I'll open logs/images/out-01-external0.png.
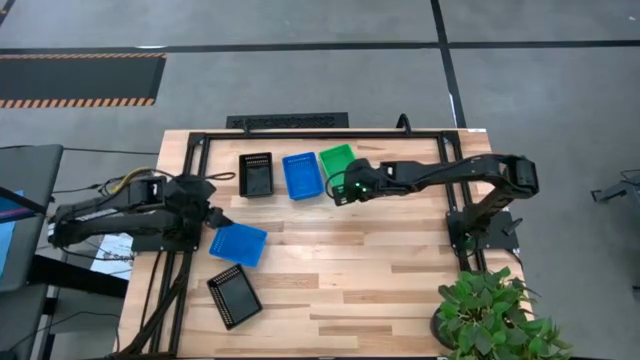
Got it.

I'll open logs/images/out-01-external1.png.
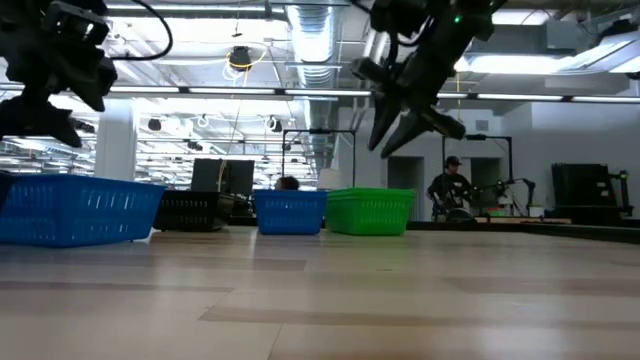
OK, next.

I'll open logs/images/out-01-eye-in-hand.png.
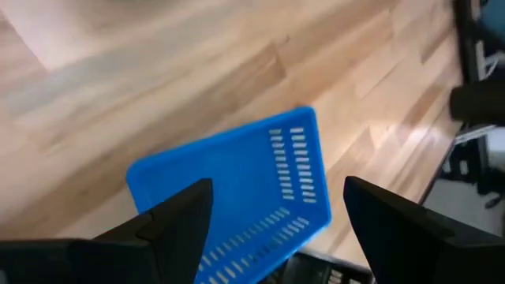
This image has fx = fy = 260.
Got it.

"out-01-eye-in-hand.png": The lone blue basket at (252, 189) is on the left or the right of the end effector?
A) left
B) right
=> A
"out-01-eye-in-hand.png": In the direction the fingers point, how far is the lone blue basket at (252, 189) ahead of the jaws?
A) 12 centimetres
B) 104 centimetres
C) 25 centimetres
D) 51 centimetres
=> A
